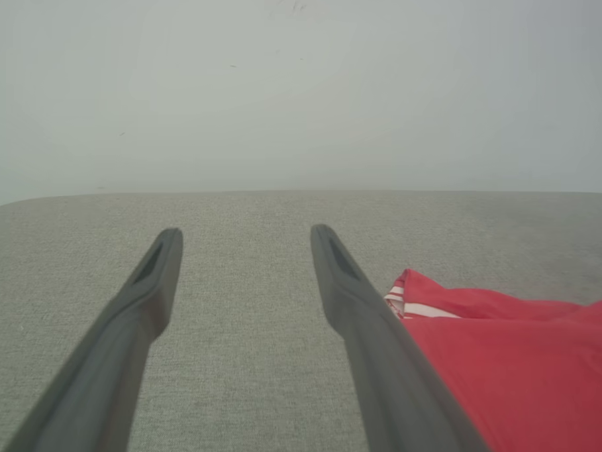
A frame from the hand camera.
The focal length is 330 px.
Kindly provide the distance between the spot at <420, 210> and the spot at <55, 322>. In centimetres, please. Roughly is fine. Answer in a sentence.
Measured in 3D, the distance from the spot at <420, 210> to the spot at <55, 322> is 43 centimetres.
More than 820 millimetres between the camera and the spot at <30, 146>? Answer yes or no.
no
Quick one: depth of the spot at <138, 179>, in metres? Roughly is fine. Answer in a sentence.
The spot at <138, 179> lies at roughly 0.62 metres from the camera.
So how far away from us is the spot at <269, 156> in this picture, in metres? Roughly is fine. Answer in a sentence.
From the viewpoint of this photo, the spot at <269, 156> is 0.64 metres away.
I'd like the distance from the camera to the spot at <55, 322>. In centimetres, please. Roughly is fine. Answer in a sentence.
From the viewpoint of this photo, the spot at <55, 322> is 25 centimetres away.
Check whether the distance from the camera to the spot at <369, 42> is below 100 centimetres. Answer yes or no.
yes
